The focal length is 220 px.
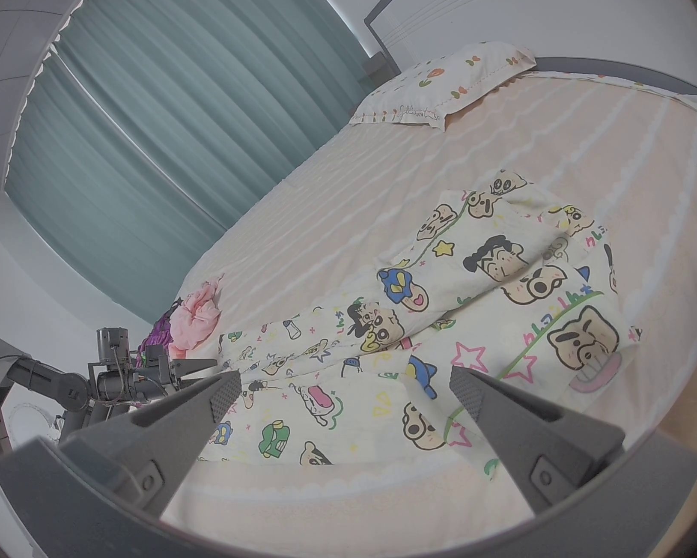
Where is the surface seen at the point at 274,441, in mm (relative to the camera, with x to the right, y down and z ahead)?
(-81, 183, 210)

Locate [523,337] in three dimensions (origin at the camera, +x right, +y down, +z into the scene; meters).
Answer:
(0.116, 0.040, 0.123)

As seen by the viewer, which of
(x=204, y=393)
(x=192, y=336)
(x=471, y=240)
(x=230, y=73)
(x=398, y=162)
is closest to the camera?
(x=204, y=393)

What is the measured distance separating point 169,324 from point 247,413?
2.046 feet

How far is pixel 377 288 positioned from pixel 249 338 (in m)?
0.238

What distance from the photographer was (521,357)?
0.118 meters

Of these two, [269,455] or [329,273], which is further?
[329,273]

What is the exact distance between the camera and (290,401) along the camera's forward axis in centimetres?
22.9

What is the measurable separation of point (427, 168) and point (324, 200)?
288 millimetres

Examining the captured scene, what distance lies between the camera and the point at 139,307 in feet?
5.989

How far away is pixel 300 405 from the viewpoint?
0.221 meters

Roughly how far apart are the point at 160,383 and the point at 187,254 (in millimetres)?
1790

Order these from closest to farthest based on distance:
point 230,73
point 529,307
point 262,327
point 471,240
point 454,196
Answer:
1. point 529,307
2. point 471,240
3. point 454,196
4. point 262,327
5. point 230,73

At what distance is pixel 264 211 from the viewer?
3.163 ft

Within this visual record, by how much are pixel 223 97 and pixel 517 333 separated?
69.79 inches

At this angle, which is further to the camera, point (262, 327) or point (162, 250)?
point (162, 250)

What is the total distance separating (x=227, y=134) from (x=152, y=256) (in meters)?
1.273

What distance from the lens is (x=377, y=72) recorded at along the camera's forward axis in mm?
1039

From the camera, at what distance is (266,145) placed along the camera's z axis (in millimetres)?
1312

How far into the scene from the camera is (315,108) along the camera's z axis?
1.245 m

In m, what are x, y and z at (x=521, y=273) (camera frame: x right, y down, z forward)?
(0.144, -0.003, 0.157)

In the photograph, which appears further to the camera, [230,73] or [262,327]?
[230,73]

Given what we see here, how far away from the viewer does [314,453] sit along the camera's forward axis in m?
0.181
